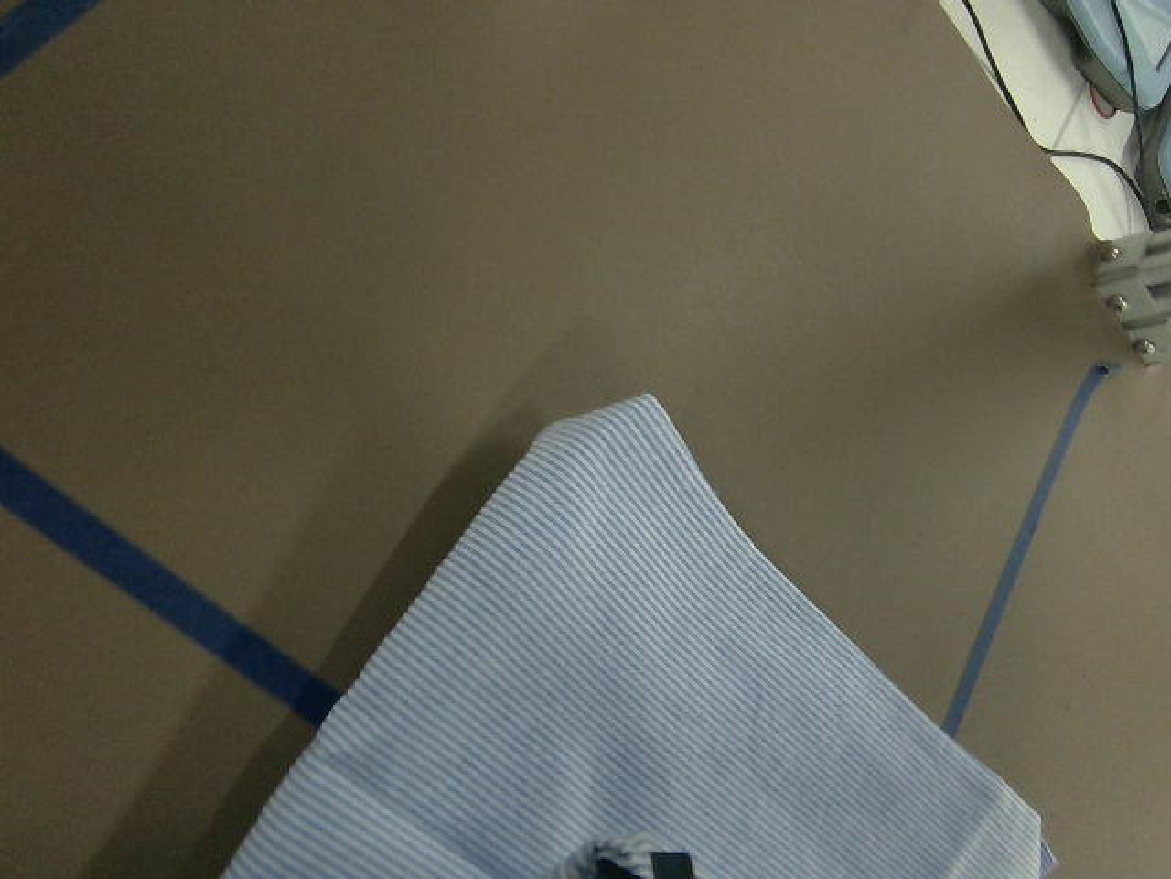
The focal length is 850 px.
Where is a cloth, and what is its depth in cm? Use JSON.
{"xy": [604, 669], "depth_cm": 26.5}
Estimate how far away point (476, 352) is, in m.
0.265
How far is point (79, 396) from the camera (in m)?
0.209
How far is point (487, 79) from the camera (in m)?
0.274
